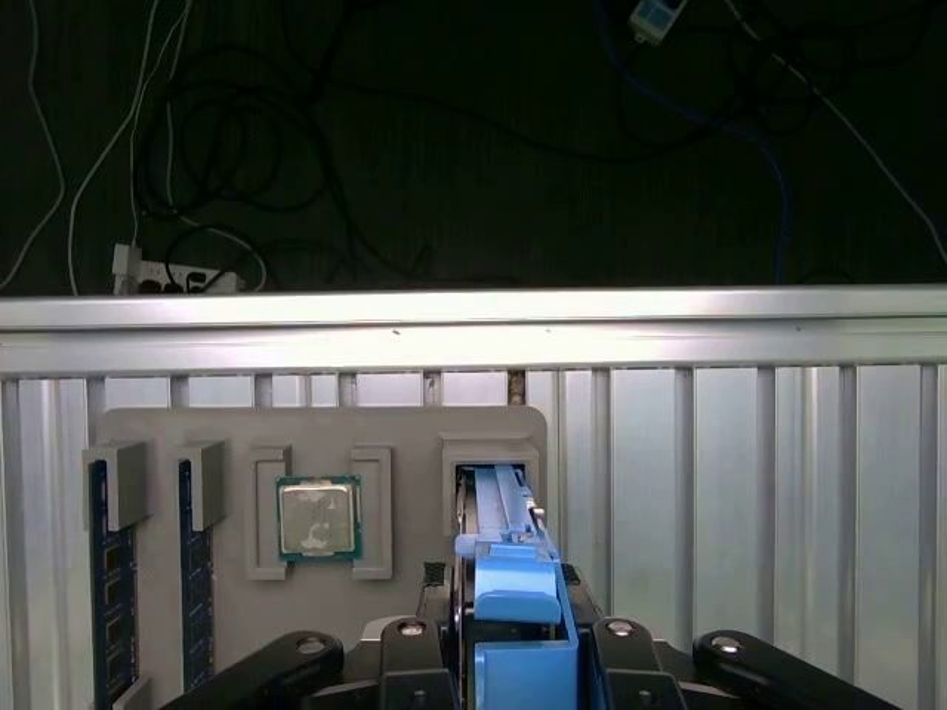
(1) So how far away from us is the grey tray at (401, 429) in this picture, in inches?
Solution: 10.7 inches
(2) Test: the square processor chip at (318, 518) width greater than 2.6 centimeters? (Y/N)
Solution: Y
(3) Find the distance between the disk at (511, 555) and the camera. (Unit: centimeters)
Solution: 13.4 centimeters
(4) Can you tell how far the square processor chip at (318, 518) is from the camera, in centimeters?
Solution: 26.0 centimeters
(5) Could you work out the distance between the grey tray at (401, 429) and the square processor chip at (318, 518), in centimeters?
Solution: 5.4 centimeters
